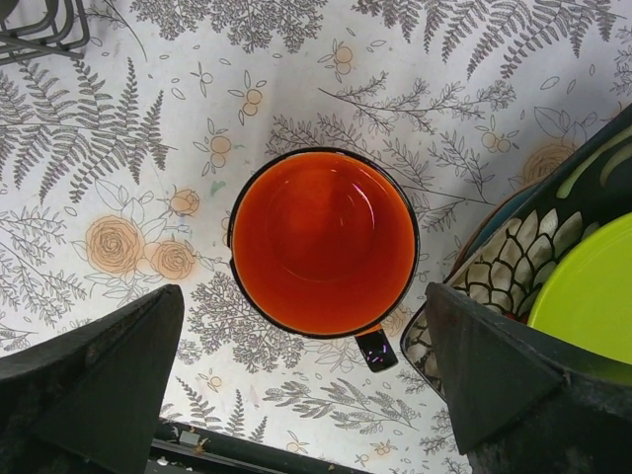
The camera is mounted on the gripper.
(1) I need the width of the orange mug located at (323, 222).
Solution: 0.087 m
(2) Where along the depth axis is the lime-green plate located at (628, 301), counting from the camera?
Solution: 0.217 m
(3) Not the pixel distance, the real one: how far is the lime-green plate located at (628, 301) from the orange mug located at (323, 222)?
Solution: 0.169 m
